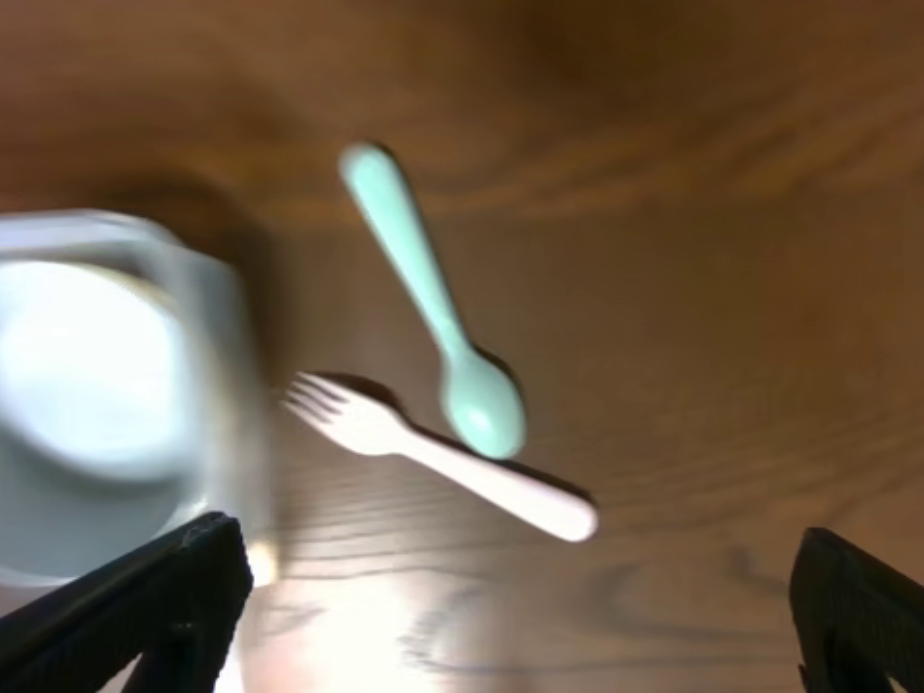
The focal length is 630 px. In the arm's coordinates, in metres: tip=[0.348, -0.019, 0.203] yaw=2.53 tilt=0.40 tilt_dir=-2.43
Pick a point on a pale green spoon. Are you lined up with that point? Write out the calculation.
Pale green spoon: pixel (480, 397)
Going straight down, the gripper lands at: (467, 401)
Gap right in the picture ≈ 0.006 m
Gap up in the picture ≈ 0.002 m
Picture right, in the arm's axes = (cos(yaw), sin(yaw)) = (cos(2.53), sin(2.53)) = (-0.819, 0.574)
Picture up, in the arm's axes = (-sin(yaw), cos(yaw)) = (-0.574, -0.819)
Move = gap right × picture right + gap up × picture up = 0.006 × (-0.819, 0.574) + 0.002 × (-0.574, -0.819) = (-0.006, 0.002) m
Goal = tip + move = (0.348, -0.019) + (-0.006, 0.002) = (0.342, -0.017) m
Distance to move = √((-0.006)² + 0.002²) = 0.006 m
Lined up (within 0.02 m)? 0.006 < 0.02, so yes
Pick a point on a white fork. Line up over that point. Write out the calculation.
White fork: pixel (355, 420)
Going straight down, the gripper lands at: (467, 401)
Gap right in the picture ≈ -0.053 m
Gap up in the picture ≈ -0.010 m
Picture right, in the arm's axes = (cos(yaw), sin(yaw)) = (cos(2.53), sin(2.53)) = (-0.819, 0.574)
Picture up, in the arm's axes = (-sin(yaw), cos(yaw)) = (-0.574, -0.819)
Move = gap right × picture right + gap up × picture up = -0.053 × (-0.819, 0.574) + (-0.010) × (-0.574, -0.819) = (0.049, -0.022) m
Goal = tip + move = (0.348, -0.019) + (0.049, -0.022) = (0.397, -0.041) m
Distance to move = √(0.049² + (-0.022)²) = 0.054 m
Lined up before the move (within 0.02 m)? 0.054 ≥ 0.02, so no
